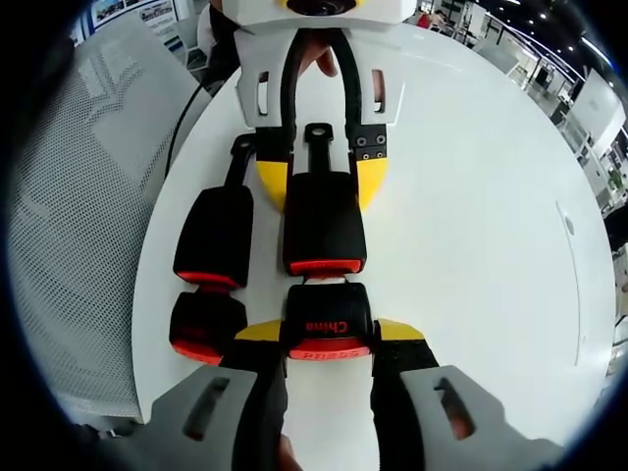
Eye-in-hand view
Query: I want to know how far the point at <261, 123> is from the camera. No need to be exact. Use a full sentence.
Result: The photo places the point at <261, 123> at a depth of 10 cm.
Query: Give the depth of the point at <226, 109> relative to the camera. No need to be exact. Use a full sentence.
Result: The distance from the camera to the point at <226, 109> is 23 cm.
Query: How far is it from the point at <261, 123> over to the point at <442, 233>? No need to be exact. Use a full sentence.
Result: The vector from the point at <261, 123> to the point at <442, 233> has a length of 16 cm.
Query: distance camera the point at <220, 124>
No need to be exact. Use a full sentence.
Result: Judging by eye, the point at <220, 124> is 21 cm from the camera.
Query: How far is the point at <181, 157> from me, looking through this camera? No need to be exact. Use a full sentence.
Result: Along the camera's viewing axis, the point at <181, 157> is 19 cm out.
